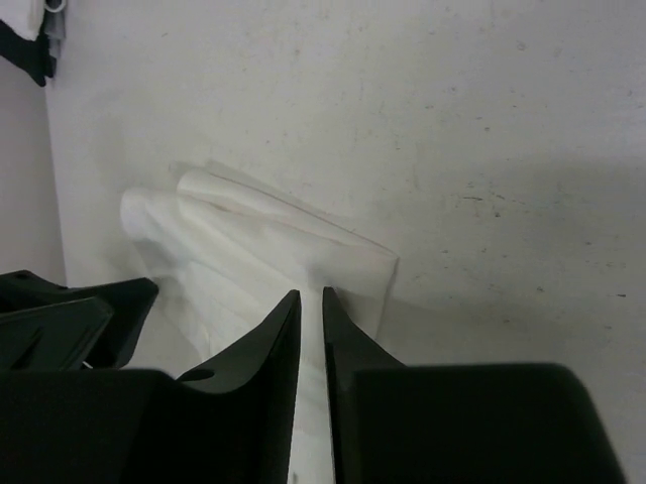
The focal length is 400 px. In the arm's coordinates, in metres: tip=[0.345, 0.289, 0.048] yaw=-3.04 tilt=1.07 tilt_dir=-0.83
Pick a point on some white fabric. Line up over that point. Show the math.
White fabric: at (225, 247)
Spot straight below the gripper: (351, 288)
Gap right in the image ≈ -0.068 m
Gap up in the image ≈ 0.014 m
Image right, in the arm's axes = (cos(yaw), sin(yaw)) = (cos(-3.04), sin(-3.04)) = (-0.995, -0.101)
Image up, in the arm's axes = (-sin(yaw), cos(yaw)) = (0.101, -0.995)
Move = gap right × image right + gap up × image up = -0.068 × (-0.995, -0.101) + 0.014 × (0.101, -0.995) = (0.069, -0.007) m
Target = tip + move = (0.345, 0.289) + (0.069, -0.007) = (0.414, 0.282) m
Length of the move = √(0.069² + (-0.007)²) = 0.069 m
Already lined up (within 0.02 m)? 0.069 ≥ 0.02, so no
